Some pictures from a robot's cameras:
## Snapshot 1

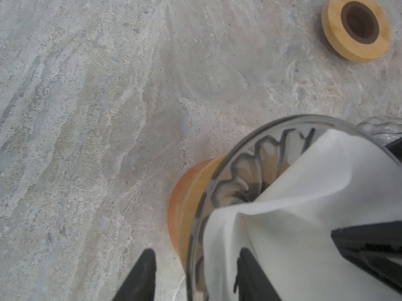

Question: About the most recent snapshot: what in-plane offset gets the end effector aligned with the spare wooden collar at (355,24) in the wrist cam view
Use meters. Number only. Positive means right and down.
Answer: (0.224, -0.073)

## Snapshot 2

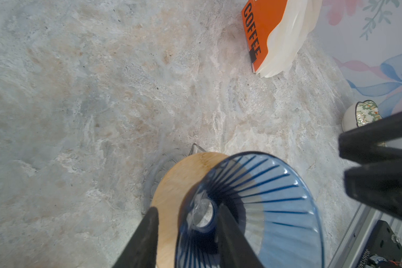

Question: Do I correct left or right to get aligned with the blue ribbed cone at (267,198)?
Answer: right

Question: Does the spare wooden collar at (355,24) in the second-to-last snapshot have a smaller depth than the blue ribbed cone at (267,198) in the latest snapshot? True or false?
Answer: false

